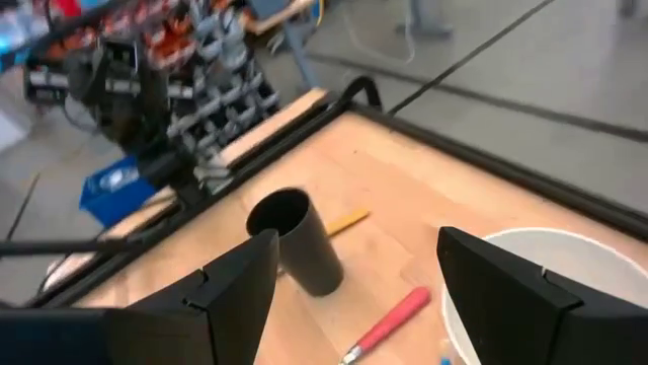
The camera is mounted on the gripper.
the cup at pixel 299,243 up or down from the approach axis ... down
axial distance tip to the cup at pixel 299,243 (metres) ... 0.198
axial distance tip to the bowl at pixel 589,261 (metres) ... 0.139
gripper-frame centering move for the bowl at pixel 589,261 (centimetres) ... 21.2 to the right, 10.1 down
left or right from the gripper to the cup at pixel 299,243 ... left
